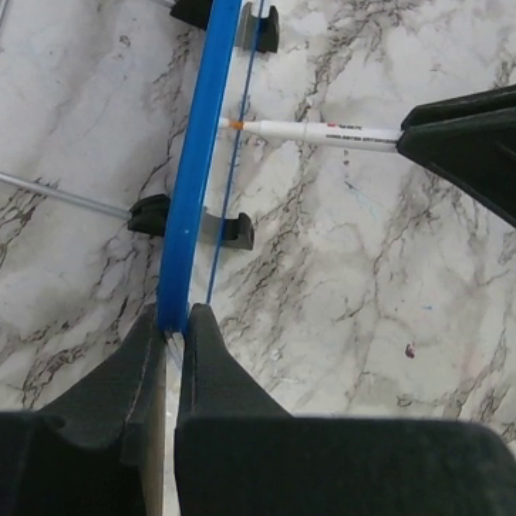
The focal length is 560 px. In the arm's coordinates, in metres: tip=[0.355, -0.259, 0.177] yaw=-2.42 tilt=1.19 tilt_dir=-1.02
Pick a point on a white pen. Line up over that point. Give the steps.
White pen: pixel (350, 137)
Spot straight below the gripper: (74, 361)
Error right in the picture ≈ 0.093 m
Error up in the picture ≈ 0.090 m
Picture right, in the arm's axes = (cos(yaw), sin(yaw)) = (cos(-2.42), sin(-2.42)) = (-0.751, -0.661)
Picture up, in the arm's axes = (-sin(yaw), cos(yaw)) = (0.661, -0.751)
Move = error right * picture right + error up * picture up = 0.093 * (-0.751, -0.661) + 0.090 * (0.661, -0.751) = (-0.010, -0.129) m
Target = tip + move = (0.355, -0.259) + (-0.010, -0.129) = (0.345, -0.388) m
Length of the move = sqrt((-0.010)^2 + (-0.129)^2) = 0.129 m
Lined up already (within 0.02 m)? 0.129 >= 0.02, so no
